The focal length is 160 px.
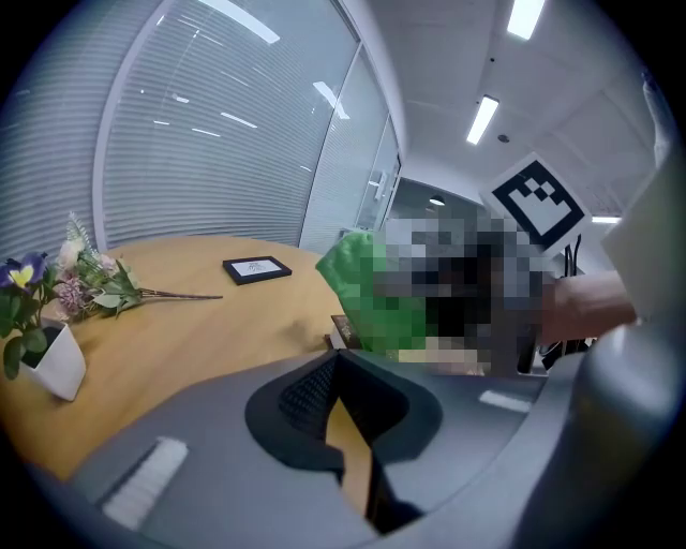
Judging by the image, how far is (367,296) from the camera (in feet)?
0.554

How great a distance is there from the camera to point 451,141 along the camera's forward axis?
251.5 cm

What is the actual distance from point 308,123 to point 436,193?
13.096ft

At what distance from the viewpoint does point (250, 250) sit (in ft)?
1.673

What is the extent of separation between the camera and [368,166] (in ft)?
5.594

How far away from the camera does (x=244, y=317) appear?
246 mm

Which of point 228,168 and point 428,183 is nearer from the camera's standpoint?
point 228,168

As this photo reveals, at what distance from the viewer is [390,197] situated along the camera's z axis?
3355 millimetres

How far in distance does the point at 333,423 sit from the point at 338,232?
5.599ft

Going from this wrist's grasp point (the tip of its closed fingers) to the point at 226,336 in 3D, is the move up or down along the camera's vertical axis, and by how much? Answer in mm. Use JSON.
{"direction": "down", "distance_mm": 39}

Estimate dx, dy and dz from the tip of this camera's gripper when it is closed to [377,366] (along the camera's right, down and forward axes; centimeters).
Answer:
(1.3, -0.2, -2.9)

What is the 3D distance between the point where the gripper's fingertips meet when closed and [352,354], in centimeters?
1.4

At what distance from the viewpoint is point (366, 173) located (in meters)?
1.731

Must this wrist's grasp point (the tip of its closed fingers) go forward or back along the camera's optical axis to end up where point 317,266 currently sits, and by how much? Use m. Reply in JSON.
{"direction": "forward", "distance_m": 0.085}

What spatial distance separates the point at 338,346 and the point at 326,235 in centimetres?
139.9

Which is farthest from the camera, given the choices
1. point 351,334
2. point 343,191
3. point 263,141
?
point 343,191

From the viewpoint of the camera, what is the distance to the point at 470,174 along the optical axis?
2.671m

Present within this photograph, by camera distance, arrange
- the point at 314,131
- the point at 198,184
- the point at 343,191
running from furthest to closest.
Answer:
the point at 343,191 > the point at 314,131 > the point at 198,184

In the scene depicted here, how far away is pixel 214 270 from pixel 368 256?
0.374 meters

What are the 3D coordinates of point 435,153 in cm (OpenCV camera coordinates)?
(215.8, -268.5, 283.7)

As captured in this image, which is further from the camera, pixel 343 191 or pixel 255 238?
pixel 343 191

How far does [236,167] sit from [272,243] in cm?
37.9

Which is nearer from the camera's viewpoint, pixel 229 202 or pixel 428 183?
pixel 229 202

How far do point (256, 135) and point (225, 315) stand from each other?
0.774 metres

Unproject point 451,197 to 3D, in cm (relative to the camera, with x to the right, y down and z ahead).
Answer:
(279.7, -188.2, 335.6)

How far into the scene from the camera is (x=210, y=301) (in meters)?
0.248

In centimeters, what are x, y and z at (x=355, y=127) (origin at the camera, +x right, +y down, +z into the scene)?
(13.8, -128.1, 113.0)
